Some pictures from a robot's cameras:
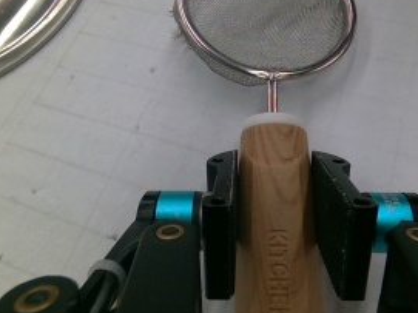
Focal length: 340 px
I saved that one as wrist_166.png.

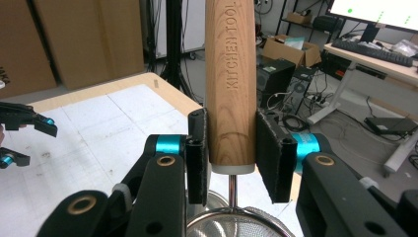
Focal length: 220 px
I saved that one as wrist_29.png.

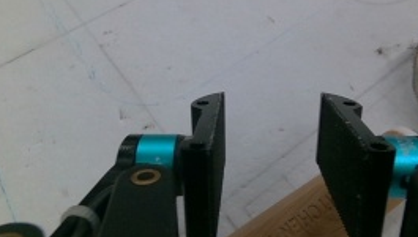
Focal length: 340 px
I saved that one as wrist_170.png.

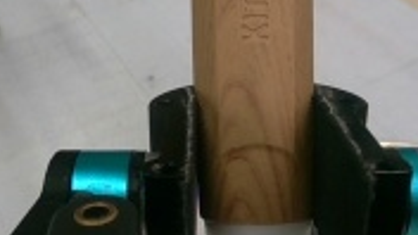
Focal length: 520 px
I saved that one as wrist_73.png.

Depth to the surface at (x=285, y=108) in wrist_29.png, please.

roughly 179.5cm

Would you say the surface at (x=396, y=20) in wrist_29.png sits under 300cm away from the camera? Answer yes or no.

yes

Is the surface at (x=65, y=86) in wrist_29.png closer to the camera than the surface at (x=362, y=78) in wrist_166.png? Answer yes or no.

no

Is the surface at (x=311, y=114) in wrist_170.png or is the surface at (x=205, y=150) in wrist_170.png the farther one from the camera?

the surface at (x=311, y=114) in wrist_170.png

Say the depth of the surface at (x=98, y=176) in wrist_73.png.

roughly 7.3cm

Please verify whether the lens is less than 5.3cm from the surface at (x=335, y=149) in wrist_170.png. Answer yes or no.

no

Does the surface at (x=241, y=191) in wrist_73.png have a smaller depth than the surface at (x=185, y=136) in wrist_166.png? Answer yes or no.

yes

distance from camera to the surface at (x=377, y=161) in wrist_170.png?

roughly 6.9cm

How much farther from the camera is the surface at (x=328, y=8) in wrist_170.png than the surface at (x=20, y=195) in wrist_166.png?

4.6cm

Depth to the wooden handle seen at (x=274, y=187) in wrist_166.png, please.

roughly 8.3cm

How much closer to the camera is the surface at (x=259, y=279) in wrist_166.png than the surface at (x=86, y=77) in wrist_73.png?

32.7cm

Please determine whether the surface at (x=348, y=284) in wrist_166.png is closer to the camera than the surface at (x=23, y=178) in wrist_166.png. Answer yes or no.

yes

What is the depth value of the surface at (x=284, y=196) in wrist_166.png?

roughly 8.2cm

